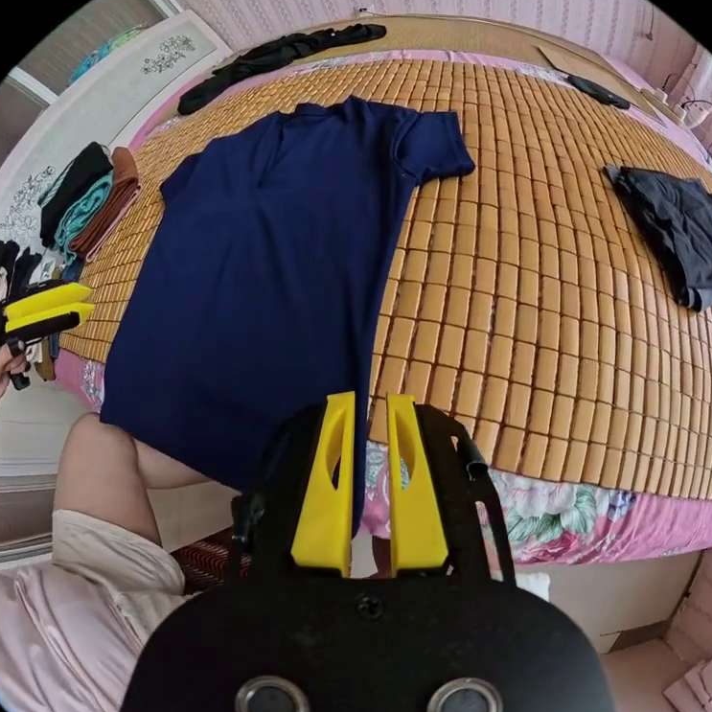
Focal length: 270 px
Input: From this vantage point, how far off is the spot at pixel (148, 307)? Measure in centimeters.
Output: 34.5
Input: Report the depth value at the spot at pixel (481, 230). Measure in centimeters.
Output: 24.8
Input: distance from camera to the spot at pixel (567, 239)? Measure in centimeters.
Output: 22.6
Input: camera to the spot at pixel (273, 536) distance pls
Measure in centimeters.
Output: 5.7
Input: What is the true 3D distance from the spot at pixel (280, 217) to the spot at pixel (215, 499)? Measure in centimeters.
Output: 101.3
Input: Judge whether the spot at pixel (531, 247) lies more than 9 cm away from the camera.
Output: yes
